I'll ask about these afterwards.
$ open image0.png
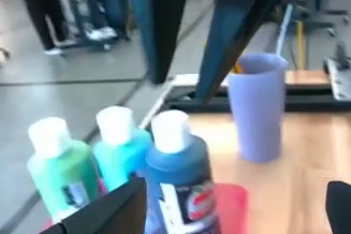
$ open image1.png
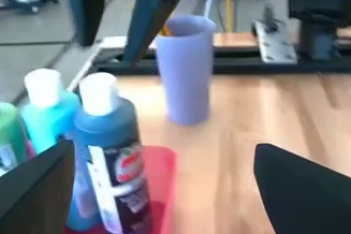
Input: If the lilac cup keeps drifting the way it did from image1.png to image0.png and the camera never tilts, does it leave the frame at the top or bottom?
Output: Bottom
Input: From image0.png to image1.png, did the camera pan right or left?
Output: Right
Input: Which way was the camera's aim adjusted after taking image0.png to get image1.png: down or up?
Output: Down
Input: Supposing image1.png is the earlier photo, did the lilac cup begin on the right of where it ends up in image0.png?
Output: No
